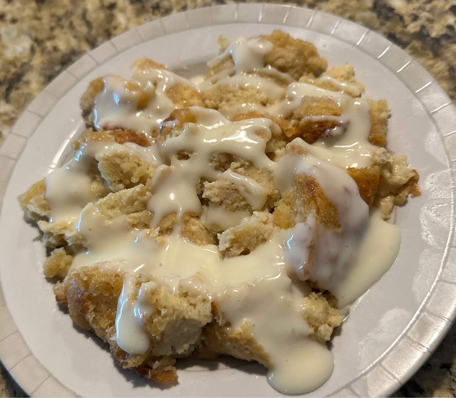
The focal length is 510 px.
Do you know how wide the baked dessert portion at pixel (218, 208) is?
16.0 centimetres

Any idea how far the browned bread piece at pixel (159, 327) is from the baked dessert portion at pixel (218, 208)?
5.5 centimetres

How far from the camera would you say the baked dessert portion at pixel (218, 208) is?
21.7 centimetres

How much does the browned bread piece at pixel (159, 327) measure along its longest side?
6.0 centimetres

